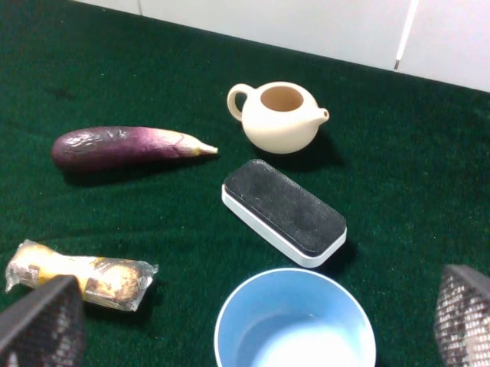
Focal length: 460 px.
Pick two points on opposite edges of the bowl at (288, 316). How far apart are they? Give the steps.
Real span ≈ 10.8 cm
Opposite edges: (217, 317), (367, 317)
Span in the image = 367 - 217 = 150 px
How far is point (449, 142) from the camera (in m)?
0.548
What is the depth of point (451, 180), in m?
0.506
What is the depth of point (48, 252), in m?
0.403
